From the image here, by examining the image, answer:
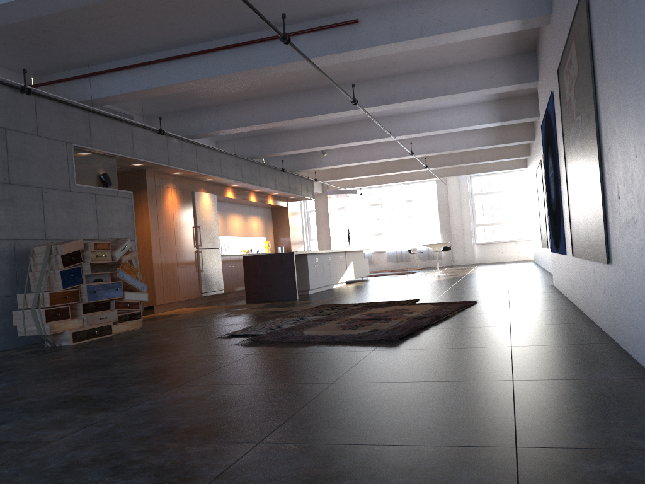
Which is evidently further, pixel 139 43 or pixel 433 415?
pixel 139 43

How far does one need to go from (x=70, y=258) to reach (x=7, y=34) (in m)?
3.00

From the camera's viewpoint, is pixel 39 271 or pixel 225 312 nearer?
pixel 39 271

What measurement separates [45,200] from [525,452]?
7.28m

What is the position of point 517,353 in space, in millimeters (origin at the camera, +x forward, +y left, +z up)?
(4001, -1229, -714)

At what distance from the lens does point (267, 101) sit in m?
10.8

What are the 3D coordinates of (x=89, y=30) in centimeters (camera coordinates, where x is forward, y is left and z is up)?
(721, 332, 289)

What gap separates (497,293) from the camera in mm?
8951

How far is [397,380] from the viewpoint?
3465 millimetres

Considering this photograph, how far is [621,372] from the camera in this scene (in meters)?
3.22

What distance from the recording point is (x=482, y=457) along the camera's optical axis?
2111 mm

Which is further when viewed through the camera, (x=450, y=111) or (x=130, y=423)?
(x=450, y=111)

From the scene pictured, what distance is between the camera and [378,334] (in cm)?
528

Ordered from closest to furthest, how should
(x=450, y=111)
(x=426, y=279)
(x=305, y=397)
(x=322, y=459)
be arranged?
(x=322, y=459)
(x=305, y=397)
(x=450, y=111)
(x=426, y=279)

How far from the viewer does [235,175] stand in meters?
12.9

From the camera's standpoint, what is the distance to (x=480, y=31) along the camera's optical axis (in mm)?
6991

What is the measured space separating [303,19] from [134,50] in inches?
100

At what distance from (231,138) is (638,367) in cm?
1220

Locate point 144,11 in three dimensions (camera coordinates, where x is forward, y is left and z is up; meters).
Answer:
(6.81, 2.47, 2.96)

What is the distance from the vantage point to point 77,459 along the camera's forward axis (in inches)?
97.2

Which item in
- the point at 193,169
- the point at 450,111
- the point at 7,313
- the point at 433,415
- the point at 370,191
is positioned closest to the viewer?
the point at 433,415

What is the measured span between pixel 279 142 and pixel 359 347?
32.3 ft

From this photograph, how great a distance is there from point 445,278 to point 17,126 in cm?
1035
